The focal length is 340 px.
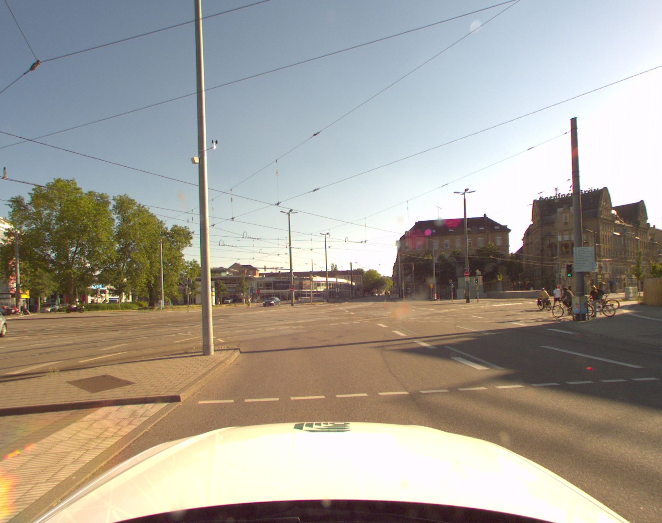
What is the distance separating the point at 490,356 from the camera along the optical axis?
8629mm

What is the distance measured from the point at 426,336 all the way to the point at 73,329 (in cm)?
1960

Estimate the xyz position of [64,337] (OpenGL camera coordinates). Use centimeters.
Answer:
(-1192, -335, -1450)

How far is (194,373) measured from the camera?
20.3 ft

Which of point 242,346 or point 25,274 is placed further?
point 25,274

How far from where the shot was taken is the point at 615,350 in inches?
377

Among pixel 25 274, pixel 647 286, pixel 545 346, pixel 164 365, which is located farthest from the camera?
pixel 25 274

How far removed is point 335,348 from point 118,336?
10556mm

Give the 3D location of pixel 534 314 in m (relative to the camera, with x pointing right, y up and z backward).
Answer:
(13.46, -3.51, -23.08)

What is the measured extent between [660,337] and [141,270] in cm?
6167

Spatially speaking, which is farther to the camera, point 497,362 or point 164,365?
point 497,362

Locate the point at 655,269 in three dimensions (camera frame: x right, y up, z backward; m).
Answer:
(43.37, -1.26, -47.84)

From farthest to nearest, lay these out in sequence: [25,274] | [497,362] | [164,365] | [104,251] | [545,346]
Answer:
[104,251]
[25,274]
[545,346]
[497,362]
[164,365]

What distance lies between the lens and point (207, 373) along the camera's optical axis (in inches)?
243

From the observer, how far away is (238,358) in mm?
8212

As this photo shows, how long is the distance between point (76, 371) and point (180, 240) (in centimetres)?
6687

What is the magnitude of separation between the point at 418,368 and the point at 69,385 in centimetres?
657

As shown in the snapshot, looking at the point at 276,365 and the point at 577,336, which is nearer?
the point at 276,365

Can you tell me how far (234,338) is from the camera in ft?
40.2

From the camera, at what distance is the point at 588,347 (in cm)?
1002

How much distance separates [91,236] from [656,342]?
59.0 meters

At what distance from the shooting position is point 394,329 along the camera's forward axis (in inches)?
585

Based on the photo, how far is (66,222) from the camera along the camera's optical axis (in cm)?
4667
